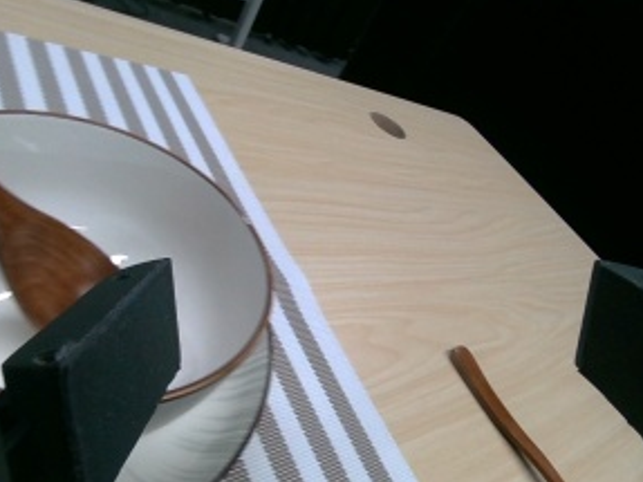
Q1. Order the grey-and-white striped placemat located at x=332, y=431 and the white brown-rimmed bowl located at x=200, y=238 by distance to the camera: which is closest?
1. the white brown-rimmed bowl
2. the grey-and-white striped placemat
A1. 1. the white brown-rimmed bowl

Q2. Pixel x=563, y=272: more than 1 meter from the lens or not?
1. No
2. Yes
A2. 1. No

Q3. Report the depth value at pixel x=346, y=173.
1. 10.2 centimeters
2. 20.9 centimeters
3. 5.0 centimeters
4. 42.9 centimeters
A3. 4. 42.9 centimeters

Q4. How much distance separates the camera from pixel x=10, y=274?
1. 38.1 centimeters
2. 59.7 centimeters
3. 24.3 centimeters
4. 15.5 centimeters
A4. 4. 15.5 centimeters

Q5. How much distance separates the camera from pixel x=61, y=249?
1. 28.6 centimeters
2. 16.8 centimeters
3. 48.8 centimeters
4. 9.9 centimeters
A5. 2. 16.8 centimeters

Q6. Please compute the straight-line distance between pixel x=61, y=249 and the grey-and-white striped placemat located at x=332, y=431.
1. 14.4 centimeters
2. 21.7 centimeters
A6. 1. 14.4 centimeters

